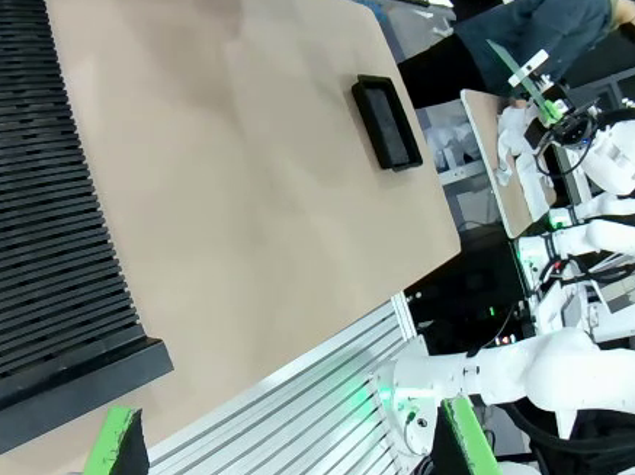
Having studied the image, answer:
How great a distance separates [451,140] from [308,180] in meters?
1.741

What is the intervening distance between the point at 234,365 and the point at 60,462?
0.751ft

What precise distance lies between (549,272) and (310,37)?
1.605 metres

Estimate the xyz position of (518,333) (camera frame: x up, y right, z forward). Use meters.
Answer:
(-0.388, 0.835, 2.057)

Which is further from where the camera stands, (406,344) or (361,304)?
(406,344)

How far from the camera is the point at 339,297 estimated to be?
74.6 cm

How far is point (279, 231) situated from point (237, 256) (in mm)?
90

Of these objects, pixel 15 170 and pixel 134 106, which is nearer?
pixel 15 170

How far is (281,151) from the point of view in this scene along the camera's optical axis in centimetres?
73.4

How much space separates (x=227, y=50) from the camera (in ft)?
2.306

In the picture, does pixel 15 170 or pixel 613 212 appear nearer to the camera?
pixel 15 170

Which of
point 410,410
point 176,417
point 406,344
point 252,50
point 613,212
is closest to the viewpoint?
point 176,417

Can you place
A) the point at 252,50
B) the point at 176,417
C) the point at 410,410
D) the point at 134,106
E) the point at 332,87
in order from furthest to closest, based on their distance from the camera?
1. the point at 410,410
2. the point at 332,87
3. the point at 252,50
4. the point at 134,106
5. the point at 176,417

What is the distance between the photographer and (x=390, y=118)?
39.84 inches

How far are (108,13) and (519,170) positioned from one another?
6.701ft

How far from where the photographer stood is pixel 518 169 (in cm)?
224.7

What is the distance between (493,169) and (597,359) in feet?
4.041

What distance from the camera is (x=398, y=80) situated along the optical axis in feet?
3.730

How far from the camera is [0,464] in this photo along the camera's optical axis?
13.08 inches

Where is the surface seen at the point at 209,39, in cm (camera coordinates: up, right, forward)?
(27.3, -14.5, 68.2)

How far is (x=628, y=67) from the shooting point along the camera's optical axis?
155.59 inches

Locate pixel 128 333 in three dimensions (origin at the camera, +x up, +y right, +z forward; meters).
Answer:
(-0.084, -0.168, 0.443)

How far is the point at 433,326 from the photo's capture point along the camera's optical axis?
2.401 meters
